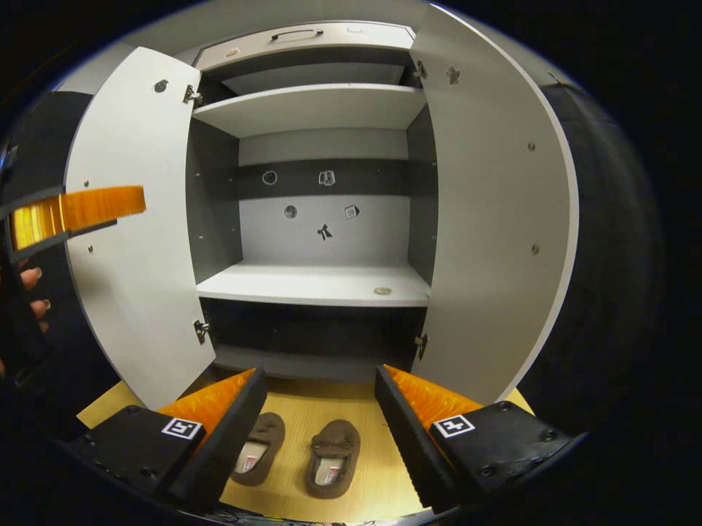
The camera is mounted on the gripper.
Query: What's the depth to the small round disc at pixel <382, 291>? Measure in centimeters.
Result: About 45.2 centimeters from the camera.
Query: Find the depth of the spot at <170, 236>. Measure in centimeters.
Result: The spot at <170, 236> sits about 32.8 centimeters away.
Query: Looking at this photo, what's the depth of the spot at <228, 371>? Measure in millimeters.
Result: Roughly 511 millimeters.
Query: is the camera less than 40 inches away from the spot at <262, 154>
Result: yep
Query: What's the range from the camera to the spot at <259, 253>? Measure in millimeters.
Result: It's roughly 670 millimeters from the lens.
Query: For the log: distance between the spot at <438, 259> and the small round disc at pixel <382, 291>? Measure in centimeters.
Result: 13.5 centimeters
